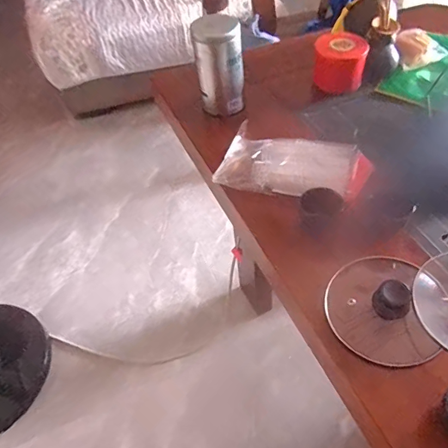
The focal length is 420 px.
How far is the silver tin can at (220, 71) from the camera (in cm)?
73.3
